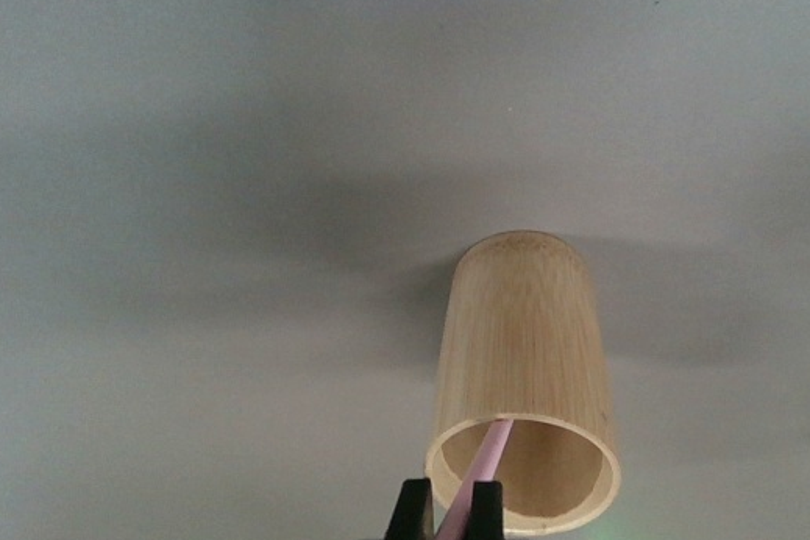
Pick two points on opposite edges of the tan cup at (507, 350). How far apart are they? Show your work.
Physical size ≈ 14.8 cm
Edges: (492, 238), (532, 535)
Size in pixels = sqrt((532 - 492)^2 + (535 - 238)^2) = 300 px
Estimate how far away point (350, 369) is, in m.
0.388
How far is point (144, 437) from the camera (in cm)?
44.0
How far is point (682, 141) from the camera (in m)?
0.284
